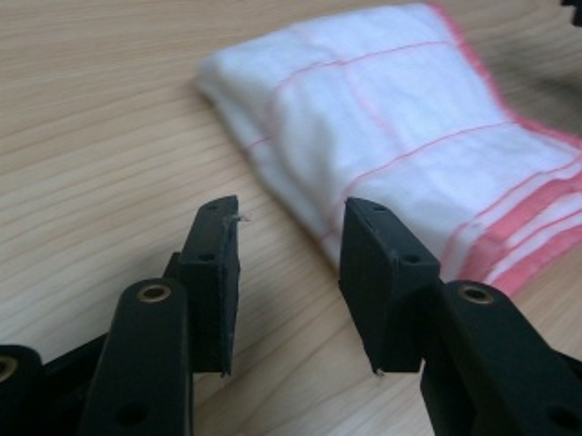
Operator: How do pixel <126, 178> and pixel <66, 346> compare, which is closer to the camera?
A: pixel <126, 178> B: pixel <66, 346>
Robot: B: pixel <66, 346>
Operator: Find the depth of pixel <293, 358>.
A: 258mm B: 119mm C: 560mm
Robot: B: 119mm
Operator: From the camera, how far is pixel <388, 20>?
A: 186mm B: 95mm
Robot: A: 186mm
